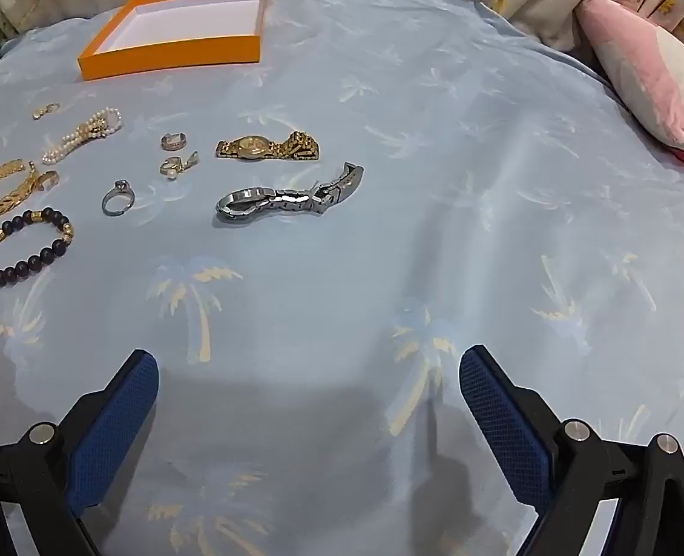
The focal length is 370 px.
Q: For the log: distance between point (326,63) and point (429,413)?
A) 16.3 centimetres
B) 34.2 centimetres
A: B
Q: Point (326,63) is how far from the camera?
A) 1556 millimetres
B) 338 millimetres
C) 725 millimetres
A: B
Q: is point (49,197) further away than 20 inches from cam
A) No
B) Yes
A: A
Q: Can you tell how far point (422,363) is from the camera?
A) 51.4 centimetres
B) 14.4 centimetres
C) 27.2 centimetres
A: B
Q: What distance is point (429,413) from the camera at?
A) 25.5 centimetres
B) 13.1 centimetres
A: B
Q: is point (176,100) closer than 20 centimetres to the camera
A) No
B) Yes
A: A
